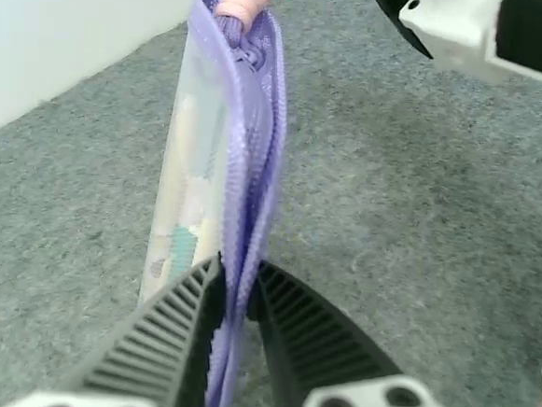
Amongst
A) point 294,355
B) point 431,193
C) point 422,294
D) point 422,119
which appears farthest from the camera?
point 422,119

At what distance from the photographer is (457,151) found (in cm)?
36.4

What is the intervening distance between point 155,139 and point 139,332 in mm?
341

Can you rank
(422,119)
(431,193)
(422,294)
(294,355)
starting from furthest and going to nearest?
(422,119)
(431,193)
(422,294)
(294,355)

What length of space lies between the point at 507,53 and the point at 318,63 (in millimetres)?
321

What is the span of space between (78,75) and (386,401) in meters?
0.51

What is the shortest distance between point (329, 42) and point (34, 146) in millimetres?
338

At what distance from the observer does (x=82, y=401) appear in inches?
2.78

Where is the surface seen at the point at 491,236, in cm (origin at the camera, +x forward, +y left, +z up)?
(31.2, -16.0, -2.4)

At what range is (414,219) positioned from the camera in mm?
326

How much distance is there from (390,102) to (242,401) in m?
0.30

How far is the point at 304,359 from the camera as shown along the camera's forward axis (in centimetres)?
9.0

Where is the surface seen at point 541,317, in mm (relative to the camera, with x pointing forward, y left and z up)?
(274, -172, -73)

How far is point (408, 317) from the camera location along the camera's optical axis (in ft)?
0.92

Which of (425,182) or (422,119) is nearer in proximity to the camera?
(425,182)

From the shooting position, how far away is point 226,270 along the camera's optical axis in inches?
4.90

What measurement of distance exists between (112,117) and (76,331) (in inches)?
9.11

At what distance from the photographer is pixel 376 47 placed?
470mm

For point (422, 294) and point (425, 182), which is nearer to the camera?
point (422, 294)

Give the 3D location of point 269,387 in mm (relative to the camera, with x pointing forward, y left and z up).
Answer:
(261, 1, -113)

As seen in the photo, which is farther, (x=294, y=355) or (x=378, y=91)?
(x=378, y=91)

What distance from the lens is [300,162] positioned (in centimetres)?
37.3

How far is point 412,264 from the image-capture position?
30.4cm
